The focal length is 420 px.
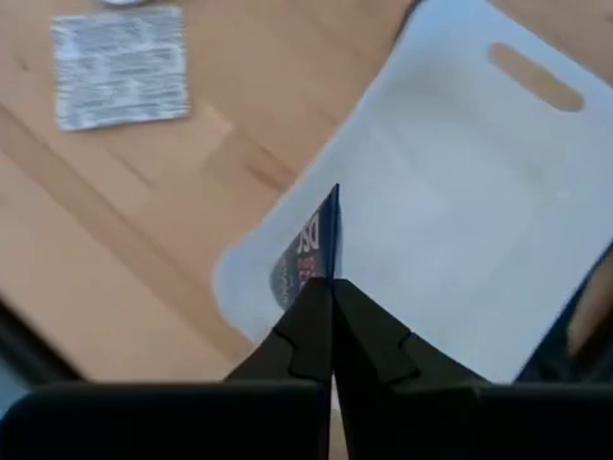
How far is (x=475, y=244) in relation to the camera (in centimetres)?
27.1

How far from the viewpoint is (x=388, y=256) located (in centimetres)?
27.1

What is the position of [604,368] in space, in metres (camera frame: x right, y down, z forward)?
(0.175, 0.081, 0.247)

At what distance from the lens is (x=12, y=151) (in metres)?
0.28

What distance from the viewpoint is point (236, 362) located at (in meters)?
0.27

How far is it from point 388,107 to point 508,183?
93 mm

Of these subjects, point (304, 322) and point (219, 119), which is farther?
point (219, 119)

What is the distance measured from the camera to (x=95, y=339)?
26.6 cm

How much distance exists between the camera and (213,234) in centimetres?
27.2

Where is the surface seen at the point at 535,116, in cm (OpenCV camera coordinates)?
(15.1, -7.5, 27.7)

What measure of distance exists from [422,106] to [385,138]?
3.3cm

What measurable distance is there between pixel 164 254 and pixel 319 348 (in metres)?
0.23

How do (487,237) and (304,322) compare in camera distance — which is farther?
(487,237)

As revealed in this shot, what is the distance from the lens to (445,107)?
0.28 m

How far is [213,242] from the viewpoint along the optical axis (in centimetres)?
27.2

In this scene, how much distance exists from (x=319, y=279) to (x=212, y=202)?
184mm

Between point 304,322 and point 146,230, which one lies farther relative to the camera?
point 146,230

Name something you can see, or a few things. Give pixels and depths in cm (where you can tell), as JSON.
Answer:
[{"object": "dark blue sachet", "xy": [319, 261]}, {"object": "white tray", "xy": [499, 192], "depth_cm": 27.4}]
